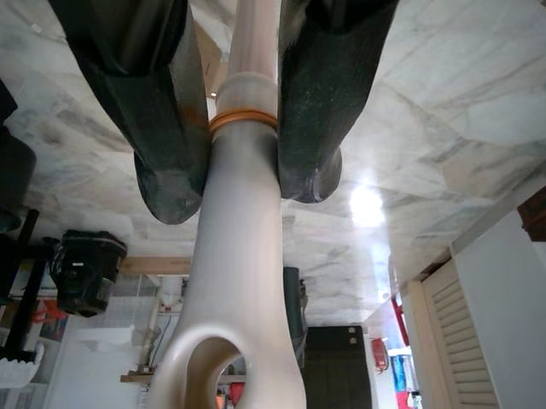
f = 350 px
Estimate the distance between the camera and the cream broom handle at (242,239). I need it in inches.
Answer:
3.0 inches
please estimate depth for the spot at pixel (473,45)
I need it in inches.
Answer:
36.8 inches
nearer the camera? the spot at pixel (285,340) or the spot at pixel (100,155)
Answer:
The spot at pixel (285,340)
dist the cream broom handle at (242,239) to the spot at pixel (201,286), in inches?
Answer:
0.5 inches
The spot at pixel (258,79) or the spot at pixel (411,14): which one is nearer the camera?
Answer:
The spot at pixel (258,79)
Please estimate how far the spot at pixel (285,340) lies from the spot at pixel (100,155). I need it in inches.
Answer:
56.1 inches
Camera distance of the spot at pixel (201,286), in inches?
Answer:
2.9 inches
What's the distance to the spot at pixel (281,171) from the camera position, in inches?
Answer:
3.2 inches
